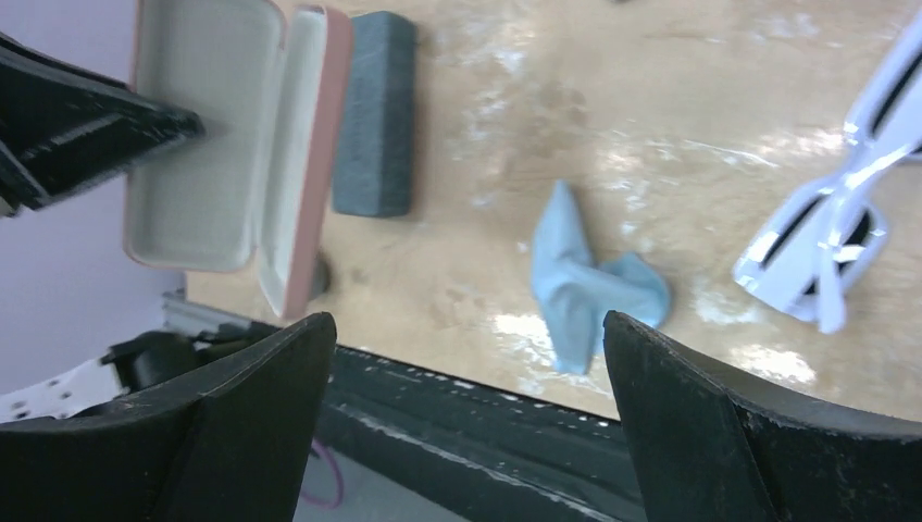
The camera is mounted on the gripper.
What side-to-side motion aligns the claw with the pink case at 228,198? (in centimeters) left by 14.3
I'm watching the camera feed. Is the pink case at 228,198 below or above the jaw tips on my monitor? Above.
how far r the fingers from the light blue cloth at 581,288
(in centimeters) 14.3
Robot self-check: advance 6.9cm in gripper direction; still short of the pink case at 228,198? Yes.
